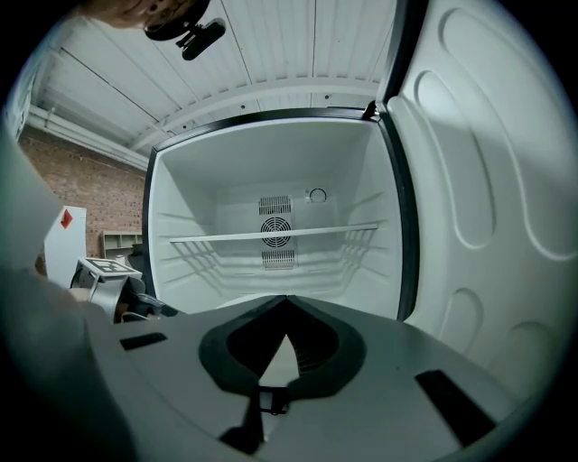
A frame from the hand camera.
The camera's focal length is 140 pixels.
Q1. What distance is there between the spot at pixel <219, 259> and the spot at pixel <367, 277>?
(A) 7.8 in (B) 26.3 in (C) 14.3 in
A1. (C) 14.3 in

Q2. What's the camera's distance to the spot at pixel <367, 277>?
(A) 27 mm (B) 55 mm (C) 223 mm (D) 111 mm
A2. (C) 223 mm

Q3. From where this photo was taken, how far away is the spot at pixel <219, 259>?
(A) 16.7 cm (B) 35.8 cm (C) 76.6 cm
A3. (B) 35.8 cm

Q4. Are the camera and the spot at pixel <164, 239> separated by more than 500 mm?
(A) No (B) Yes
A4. (A) No

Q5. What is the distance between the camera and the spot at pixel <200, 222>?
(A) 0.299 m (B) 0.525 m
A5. (A) 0.299 m

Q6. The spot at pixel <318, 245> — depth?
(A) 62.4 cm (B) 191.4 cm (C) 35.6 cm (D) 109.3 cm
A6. (C) 35.6 cm

